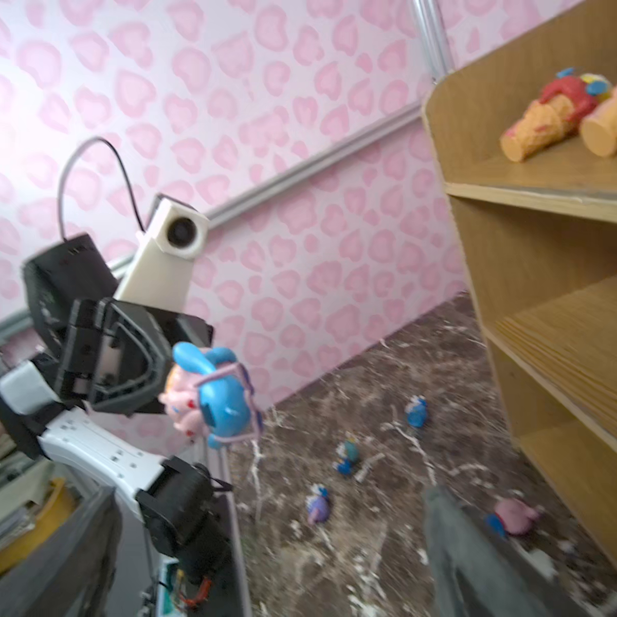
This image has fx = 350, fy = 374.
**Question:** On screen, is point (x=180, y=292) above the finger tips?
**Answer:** Yes.

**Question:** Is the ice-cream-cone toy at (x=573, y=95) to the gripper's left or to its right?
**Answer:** Hmm, right.

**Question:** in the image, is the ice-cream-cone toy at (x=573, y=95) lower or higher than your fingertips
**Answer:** In the image, the ice-cream-cone toy at (x=573, y=95) appears higher than the fingertips.

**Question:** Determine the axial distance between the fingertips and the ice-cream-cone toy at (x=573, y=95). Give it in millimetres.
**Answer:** It's 214 millimetres.

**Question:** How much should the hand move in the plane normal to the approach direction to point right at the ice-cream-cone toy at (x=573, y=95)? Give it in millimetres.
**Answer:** Go 207 millimetres to the right and 105 millimetres up.

